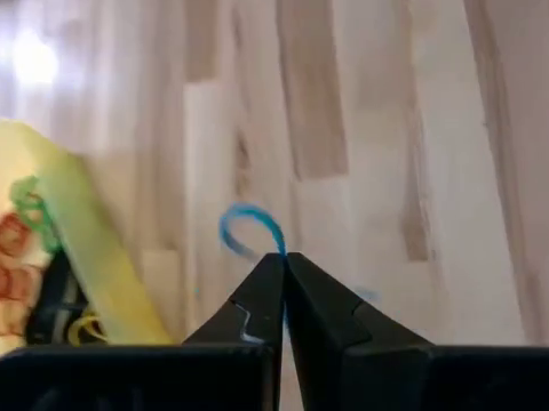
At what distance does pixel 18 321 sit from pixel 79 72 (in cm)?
25.2

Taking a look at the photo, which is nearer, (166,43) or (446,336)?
(446,336)

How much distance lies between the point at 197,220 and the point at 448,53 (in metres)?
0.212

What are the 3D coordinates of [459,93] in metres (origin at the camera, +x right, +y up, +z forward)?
(0.117, 0.071, 0.240)

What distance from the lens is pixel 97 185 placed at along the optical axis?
0.333 metres

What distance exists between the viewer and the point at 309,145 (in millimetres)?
269

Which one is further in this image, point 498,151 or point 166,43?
point 166,43

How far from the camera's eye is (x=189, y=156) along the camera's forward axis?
303 millimetres

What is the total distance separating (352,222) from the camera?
25.1cm

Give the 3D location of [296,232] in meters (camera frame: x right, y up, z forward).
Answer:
(0.015, -0.019, 0.263)

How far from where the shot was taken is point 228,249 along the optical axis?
10.98 inches

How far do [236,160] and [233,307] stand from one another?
0.224m

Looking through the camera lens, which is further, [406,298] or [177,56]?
[177,56]

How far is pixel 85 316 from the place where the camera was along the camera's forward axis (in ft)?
0.941

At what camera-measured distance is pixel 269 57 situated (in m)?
0.291

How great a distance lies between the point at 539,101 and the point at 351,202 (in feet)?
0.404

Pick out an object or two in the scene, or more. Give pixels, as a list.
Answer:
- thin blue rubber band [253,226]

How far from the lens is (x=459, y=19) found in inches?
9.68
